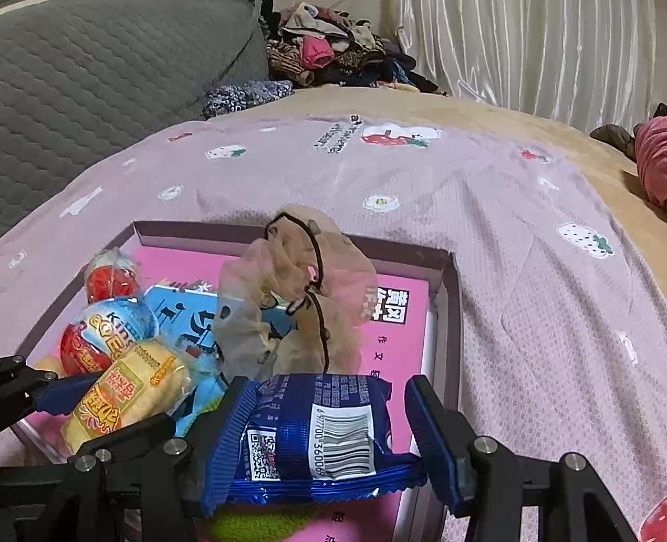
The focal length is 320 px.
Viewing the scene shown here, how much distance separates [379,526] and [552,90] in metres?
2.641

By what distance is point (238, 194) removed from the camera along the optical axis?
354mm

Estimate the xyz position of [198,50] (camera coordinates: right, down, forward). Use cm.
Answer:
(-48.3, -82.1, 90.1)

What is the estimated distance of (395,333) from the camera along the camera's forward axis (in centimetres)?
20.0

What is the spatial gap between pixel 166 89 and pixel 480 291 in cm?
105.6

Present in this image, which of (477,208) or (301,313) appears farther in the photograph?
(477,208)

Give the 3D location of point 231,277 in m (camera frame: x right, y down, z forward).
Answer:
(-0.056, 0.003, 0.171)

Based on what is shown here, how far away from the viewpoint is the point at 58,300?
204 mm

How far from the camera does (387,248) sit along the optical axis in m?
0.237

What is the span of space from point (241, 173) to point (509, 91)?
2226 millimetres

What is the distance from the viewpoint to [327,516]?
0.115m

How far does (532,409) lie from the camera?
0.484ft

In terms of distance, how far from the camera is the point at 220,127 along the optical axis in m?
0.657

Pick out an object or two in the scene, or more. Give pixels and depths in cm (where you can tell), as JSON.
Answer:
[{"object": "yellow packet", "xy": [129, 394], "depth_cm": 12.6}, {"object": "blue snack packet", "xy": [313, 431], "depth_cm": 9.3}, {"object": "tray", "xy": [444, 310], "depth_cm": 20.1}, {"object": "green ring", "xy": [250, 525]}]

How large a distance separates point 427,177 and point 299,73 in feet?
4.267

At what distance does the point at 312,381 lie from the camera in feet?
0.400

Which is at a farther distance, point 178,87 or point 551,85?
point 551,85

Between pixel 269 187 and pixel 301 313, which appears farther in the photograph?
pixel 269 187
